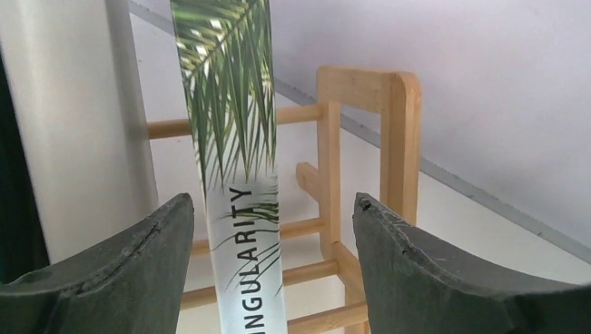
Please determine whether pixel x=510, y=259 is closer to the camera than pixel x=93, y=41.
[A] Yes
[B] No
B
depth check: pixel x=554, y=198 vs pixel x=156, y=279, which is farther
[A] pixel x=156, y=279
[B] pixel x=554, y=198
B
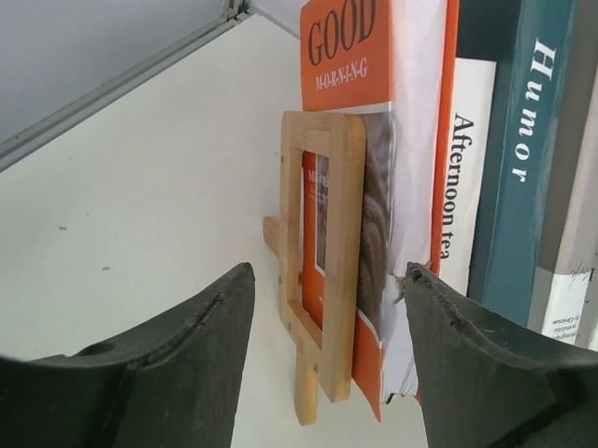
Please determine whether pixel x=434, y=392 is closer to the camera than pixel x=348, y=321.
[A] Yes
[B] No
A
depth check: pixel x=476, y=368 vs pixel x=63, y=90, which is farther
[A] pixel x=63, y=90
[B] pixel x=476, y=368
A
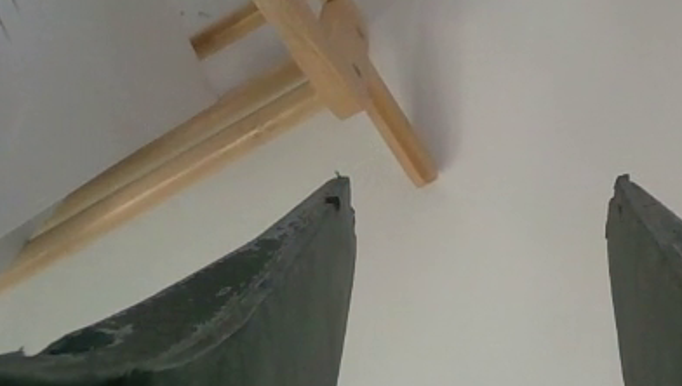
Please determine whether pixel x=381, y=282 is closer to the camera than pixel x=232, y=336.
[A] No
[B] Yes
A
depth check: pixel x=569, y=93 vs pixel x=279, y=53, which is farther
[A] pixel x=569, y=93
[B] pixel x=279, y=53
B
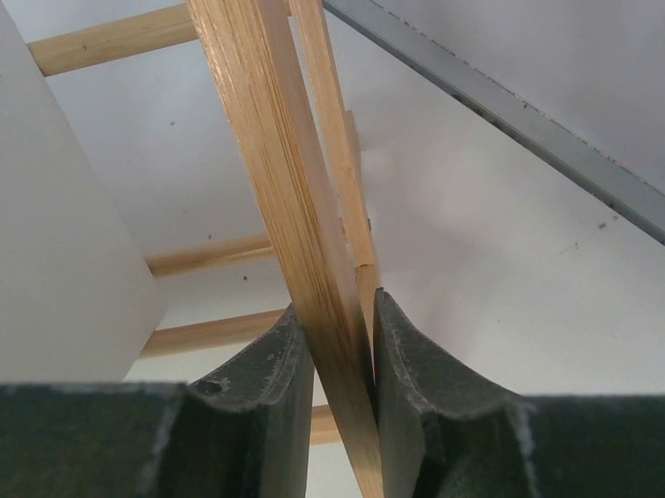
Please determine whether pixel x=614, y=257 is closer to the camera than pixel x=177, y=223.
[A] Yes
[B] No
A
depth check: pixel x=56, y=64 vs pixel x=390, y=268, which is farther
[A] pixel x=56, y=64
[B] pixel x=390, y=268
B
